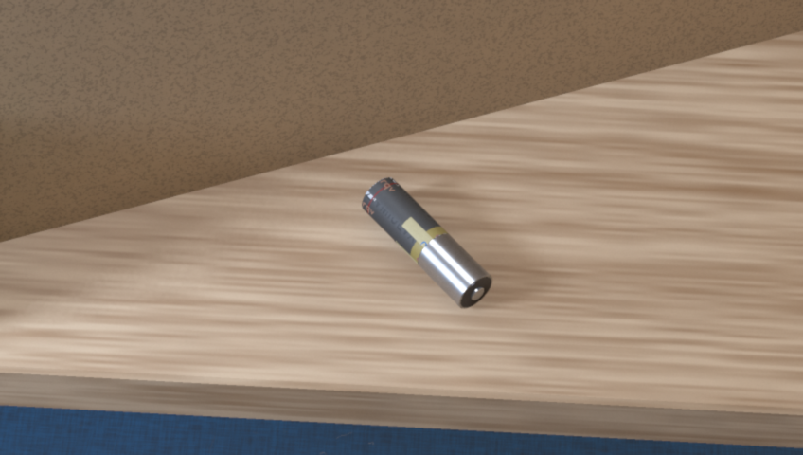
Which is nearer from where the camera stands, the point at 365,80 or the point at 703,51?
the point at 365,80

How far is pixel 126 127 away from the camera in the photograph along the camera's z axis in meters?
0.845

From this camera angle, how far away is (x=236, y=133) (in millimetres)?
871

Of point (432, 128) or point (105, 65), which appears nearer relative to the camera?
point (105, 65)

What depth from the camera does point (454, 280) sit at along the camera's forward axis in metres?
0.848

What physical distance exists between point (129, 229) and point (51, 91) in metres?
0.090

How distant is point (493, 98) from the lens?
912 mm

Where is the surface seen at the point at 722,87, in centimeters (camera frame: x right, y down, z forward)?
(14.4, -6.3, 92.9)

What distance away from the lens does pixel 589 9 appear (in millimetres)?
885

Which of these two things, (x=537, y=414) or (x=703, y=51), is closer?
(x=537, y=414)

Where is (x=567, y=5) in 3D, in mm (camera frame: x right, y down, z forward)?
(70, -94, 877)

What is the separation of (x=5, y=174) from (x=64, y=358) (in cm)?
7.9

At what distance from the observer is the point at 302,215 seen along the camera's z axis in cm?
88.6

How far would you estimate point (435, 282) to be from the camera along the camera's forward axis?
866mm

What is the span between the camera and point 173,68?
0.826 meters

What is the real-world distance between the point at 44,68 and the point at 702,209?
0.287 metres

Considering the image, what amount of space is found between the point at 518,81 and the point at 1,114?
0.230 m
